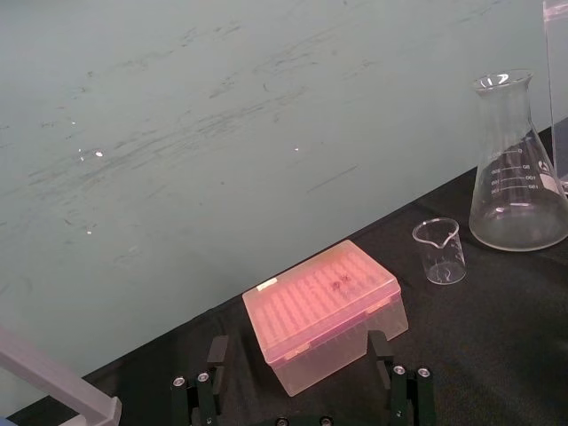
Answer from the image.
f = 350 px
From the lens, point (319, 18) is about 59.2 centimeters away.
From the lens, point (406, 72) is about 66.8 centimeters away.
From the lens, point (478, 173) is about 32.7 centimeters away.
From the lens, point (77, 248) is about 57.6 centimeters away.
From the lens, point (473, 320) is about 26.9 centimeters away.
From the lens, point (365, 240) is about 42.7 centimeters away.
